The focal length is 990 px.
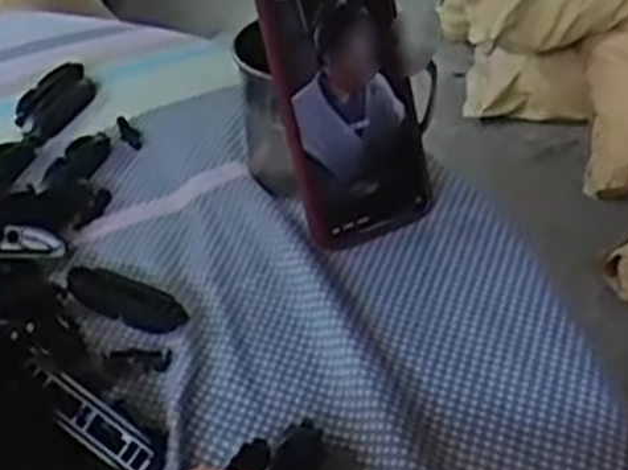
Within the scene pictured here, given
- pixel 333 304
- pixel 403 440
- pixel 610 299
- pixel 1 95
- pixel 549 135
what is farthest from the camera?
pixel 549 135

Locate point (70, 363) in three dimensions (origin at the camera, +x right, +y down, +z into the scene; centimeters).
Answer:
(-12.2, 6.5, 49.2)

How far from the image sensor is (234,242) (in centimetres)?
57.4

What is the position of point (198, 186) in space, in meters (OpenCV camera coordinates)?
(-0.073, -0.030, 0.620)

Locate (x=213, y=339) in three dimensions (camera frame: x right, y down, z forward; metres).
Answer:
(-0.052, 0.055, 0.511)

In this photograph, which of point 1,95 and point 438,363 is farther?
point 1,95

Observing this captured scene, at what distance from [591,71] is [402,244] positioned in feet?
5.43

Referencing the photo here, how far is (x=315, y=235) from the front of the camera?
0.56 metres

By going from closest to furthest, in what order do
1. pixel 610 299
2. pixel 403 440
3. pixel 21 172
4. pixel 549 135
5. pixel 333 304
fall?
pixel 403 440
pixel 333 304
pixel 21 172
pixel 610 299
pixel 549 135

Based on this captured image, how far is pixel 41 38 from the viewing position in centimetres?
83.6

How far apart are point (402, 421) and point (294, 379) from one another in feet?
0.20

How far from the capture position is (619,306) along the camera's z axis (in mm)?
1696

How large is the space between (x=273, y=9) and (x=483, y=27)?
1646mm

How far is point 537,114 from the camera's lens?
2.28 m

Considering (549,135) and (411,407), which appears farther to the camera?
(549,135)

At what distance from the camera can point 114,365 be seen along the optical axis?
0.50m

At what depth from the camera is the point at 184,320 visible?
0.51 meters

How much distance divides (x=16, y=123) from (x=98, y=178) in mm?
99

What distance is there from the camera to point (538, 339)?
0.49 meters

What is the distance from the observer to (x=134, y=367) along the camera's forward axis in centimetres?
49.7

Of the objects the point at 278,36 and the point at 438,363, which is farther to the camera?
the point at 278,36

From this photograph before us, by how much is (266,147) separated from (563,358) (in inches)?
8.81

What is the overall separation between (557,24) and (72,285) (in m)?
1.88
